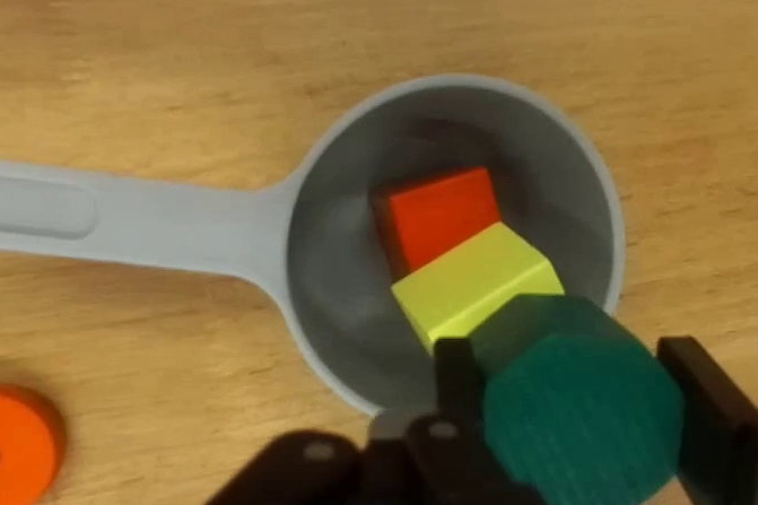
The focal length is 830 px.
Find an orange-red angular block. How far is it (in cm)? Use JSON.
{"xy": [446, 214], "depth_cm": 21.8}
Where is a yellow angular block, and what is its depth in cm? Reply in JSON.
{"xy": [478, 281], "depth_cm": 19.9}
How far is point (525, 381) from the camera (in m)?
0.153
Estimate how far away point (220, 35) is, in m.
0.232
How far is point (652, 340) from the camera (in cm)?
27.8
